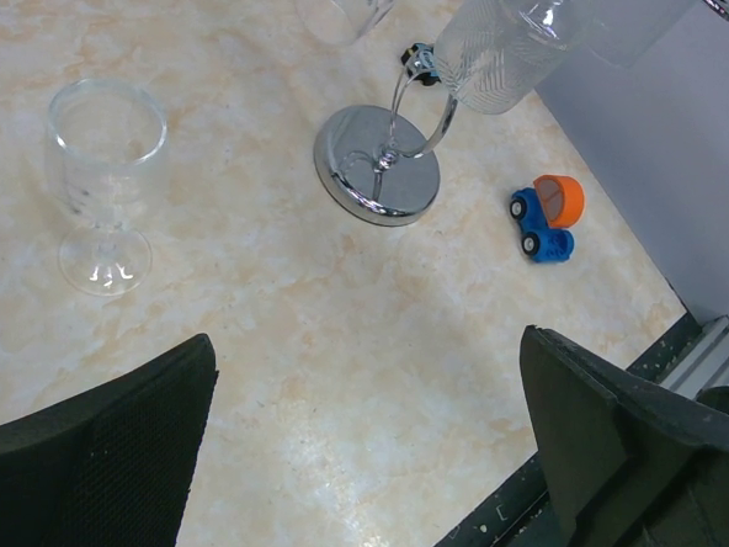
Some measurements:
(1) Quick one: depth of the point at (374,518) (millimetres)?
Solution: about 440 millimetres
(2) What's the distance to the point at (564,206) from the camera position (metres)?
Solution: about 0.598 metres
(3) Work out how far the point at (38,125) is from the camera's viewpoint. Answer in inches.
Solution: about 17.9 inches
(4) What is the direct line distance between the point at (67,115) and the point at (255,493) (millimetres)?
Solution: about 293 millimetres
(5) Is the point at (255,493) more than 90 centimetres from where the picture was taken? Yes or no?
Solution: no
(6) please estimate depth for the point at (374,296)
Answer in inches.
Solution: about 20.8 inches
